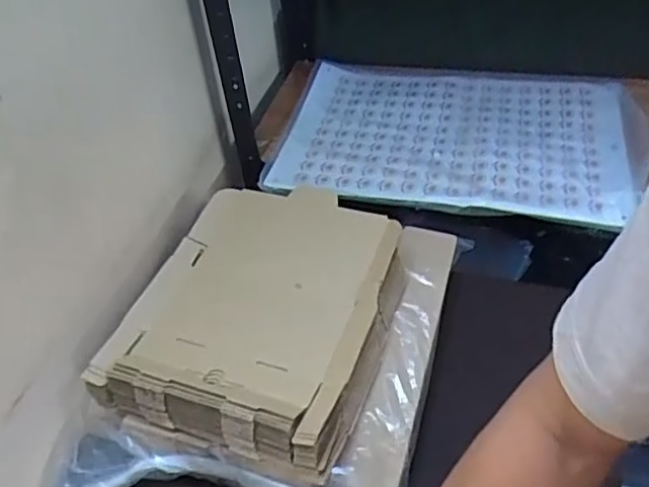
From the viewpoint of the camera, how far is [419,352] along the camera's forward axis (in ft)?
2.185

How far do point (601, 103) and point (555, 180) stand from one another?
206 millimetres

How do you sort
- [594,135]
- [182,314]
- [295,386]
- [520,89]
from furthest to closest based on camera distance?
[520,89], [594,135], [182,314], [295,386]

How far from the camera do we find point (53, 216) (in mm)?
580

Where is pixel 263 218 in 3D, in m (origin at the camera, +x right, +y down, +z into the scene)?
(-0.075, -0.031, 0.750)

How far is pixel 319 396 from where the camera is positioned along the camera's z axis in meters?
0.574

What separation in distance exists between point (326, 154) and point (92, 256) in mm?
371

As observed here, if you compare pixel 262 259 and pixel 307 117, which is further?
pixel 307 117

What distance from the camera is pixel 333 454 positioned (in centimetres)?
56.6

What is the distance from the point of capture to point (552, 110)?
91.7 cm

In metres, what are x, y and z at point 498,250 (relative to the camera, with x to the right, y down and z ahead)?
(0.324, 0.013, 1.132)

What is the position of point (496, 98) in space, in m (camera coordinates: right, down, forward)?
(0.274, -0.230, 0.961)

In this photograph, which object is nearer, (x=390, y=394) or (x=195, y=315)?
(x=390, y=394)

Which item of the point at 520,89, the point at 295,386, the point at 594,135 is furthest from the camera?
the point at 520,89

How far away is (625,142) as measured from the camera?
2.809 ft

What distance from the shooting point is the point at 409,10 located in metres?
1.205

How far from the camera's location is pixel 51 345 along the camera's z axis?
607 millimetres

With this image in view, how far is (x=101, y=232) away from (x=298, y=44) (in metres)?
0.594

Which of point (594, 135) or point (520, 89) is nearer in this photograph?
point (594, 135)

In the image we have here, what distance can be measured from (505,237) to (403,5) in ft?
1.636

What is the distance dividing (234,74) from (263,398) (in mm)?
432

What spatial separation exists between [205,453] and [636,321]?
433 mm

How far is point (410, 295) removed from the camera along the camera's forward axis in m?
0.704
